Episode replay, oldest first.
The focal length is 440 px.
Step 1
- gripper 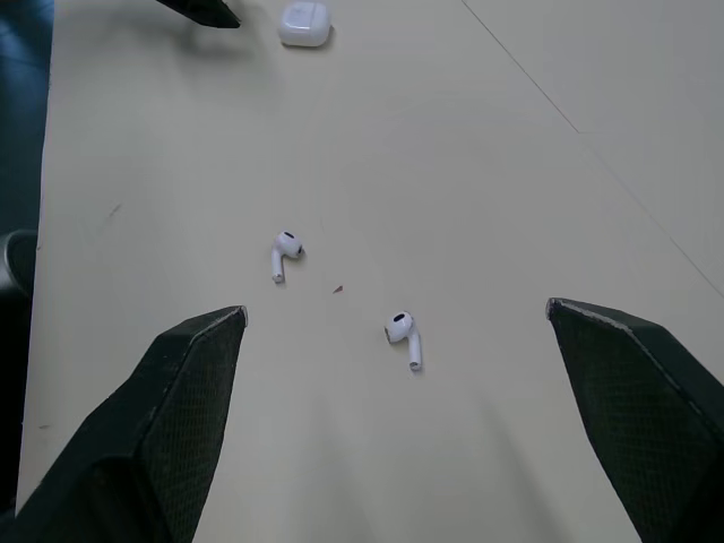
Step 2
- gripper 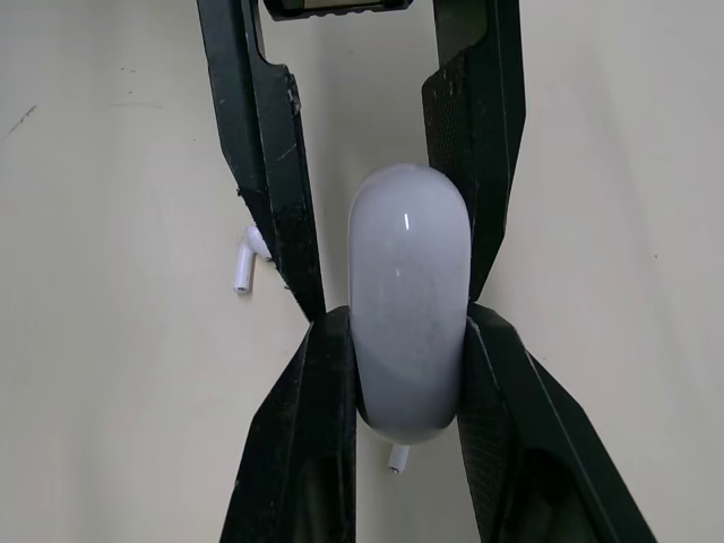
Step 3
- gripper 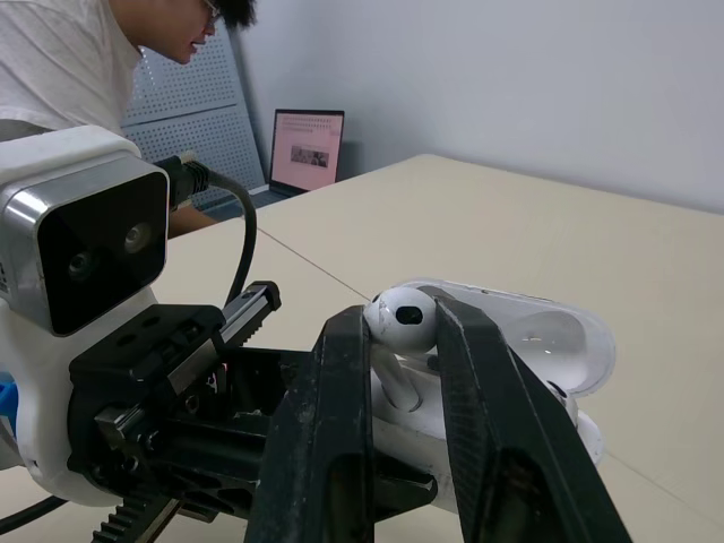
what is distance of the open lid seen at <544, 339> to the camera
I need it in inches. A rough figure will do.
4
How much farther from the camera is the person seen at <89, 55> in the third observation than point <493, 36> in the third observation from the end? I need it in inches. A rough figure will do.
16
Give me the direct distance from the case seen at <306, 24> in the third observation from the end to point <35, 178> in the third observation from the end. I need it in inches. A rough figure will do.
9
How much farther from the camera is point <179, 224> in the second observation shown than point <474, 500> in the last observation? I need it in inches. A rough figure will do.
4
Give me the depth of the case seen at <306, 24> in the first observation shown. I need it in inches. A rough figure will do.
14
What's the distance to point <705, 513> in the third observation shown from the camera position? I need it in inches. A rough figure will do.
9
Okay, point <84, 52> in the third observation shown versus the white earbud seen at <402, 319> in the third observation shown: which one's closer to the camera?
white earbud seen at <402, 319> in the third observation shown
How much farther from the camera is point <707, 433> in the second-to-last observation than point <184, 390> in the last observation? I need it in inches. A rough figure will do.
2
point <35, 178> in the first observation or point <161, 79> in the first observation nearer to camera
point <35, 178> in the first observation
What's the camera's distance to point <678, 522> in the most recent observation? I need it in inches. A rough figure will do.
9
